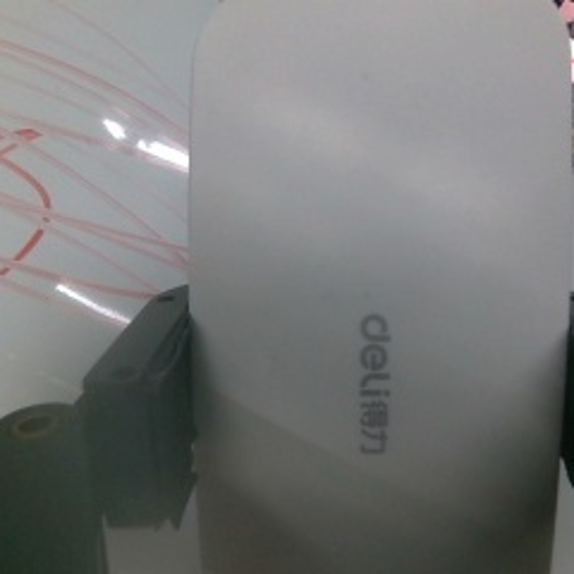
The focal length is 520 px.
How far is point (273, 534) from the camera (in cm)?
8.6
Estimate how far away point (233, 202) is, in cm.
8.1
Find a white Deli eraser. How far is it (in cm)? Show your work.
Pixel: (376, 288)
Edges: (190, 287), (568, 287)
Apparent size = 568 - 190 = 378 px
Physical size ~ 6.0 cm
Distance = focal length * physical size / apparent size = 520 * 6.0 / 378 = 8.3 cm
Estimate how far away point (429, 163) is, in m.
0.079
